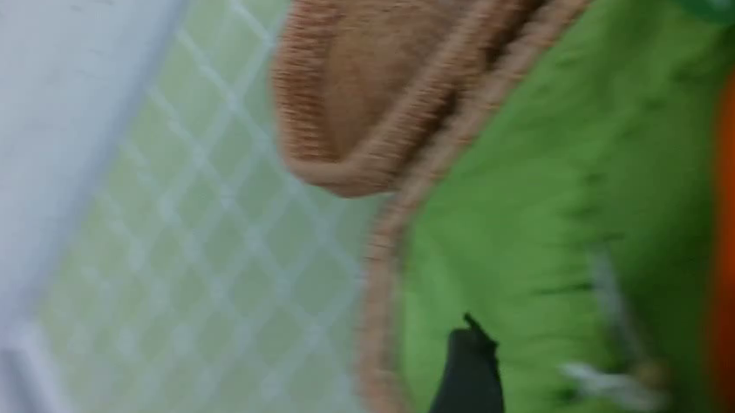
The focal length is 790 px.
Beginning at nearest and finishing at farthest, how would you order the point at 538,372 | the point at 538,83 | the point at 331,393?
the point at 538,372 < the point at 538,83 < the point at 331,393

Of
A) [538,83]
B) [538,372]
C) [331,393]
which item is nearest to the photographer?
[538,372]

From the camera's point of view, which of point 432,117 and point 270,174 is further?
point 270,174

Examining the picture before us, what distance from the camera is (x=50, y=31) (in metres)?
0.51

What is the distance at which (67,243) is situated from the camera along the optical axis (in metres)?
0.62

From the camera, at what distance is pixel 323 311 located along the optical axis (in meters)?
0.44

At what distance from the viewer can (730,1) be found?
0.22 m

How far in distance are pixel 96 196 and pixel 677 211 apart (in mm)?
447

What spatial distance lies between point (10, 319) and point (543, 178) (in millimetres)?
527

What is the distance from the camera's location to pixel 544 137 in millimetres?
266

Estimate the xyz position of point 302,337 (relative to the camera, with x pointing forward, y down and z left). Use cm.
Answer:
(45.0, 7.4, 3.6)

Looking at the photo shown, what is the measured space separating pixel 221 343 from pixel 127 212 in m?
0.13

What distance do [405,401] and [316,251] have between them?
186 mm

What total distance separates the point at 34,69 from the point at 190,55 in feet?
0.32

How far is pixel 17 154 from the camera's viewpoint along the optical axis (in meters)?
0.56

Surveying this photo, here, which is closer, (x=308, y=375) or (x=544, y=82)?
(x=544, y=82)

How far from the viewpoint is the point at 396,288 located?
26.7 centimetres

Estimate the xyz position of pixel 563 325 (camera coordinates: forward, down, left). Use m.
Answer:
(0.293, 0.045, -0.074)

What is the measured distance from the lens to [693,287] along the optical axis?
0.27 meters

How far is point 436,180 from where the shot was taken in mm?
255

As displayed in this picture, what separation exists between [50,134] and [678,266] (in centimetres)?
44.3

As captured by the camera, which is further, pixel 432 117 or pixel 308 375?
pixel 308 375

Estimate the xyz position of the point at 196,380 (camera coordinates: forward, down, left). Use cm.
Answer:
(50.9, 11.0, 10.8)
